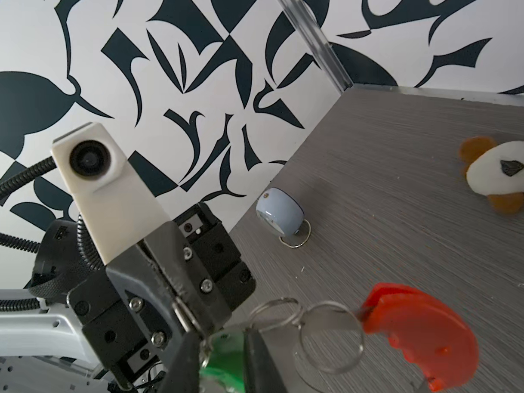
1. Give the horizontal offset in the image from the fingertips to the brown-and-white plush. (in meters) Return JSON. Count right as positive.
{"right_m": 0.341}
2. Project the fingertip-to-brown-and-white plush vector onto the approach axis: how long is it? (in meters) Return JSON.
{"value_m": 0.243}
